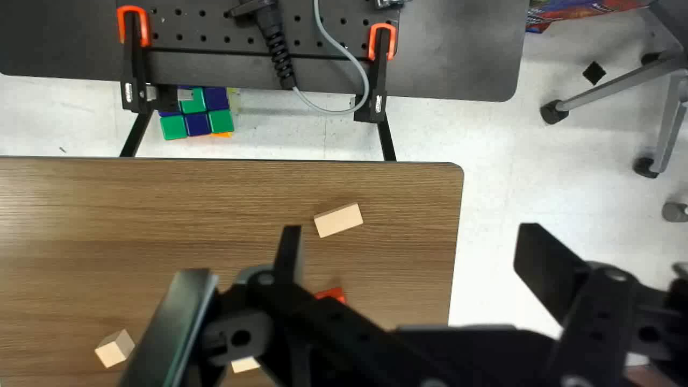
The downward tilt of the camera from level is 74 deg.
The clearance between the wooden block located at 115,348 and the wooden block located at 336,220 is 29.7 centimetres.
